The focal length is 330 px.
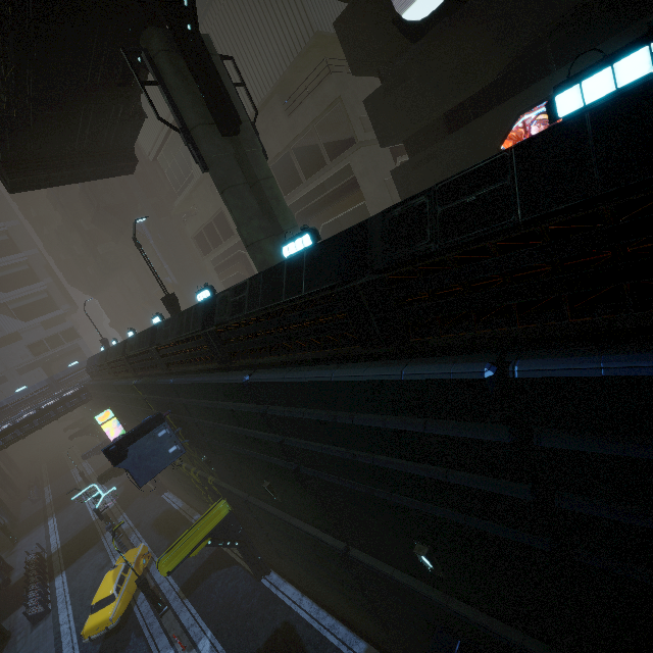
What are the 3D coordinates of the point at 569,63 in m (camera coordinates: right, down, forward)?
(7.14, -7.71, 9.58)

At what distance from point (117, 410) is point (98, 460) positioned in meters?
31.3

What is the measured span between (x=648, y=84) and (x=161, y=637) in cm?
2524

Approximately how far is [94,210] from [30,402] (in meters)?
25.3

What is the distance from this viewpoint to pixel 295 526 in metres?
11.3

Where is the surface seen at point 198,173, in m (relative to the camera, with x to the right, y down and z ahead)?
(-11.90, -14.18, 30.34)

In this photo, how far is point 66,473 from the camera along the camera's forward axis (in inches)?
1964

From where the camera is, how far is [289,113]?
21703 millimetres

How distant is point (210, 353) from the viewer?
33.2 ft

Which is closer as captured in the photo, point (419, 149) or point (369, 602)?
point (369, 602)

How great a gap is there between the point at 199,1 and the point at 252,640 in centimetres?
3743

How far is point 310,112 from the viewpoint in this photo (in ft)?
66.6

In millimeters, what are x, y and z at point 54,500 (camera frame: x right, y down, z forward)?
(-34692, 22195, 41656)

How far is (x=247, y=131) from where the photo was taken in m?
10.5

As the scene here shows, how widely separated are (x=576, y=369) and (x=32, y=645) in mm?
32870

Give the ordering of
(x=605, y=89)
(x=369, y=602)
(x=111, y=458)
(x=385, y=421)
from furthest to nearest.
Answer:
(x=111, y=458) → (x=369, y=602) → (x=385, y=421) → (x=605, y=89)

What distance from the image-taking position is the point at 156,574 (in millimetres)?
20969

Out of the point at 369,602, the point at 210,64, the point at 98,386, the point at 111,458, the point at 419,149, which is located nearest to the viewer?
the point at 210,64

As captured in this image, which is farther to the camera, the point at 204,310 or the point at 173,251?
the point at 173,251

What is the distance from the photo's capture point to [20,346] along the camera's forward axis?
59.7 m

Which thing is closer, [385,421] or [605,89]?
[605,89]

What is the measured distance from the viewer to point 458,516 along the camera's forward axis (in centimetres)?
545

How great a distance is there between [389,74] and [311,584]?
22166mm
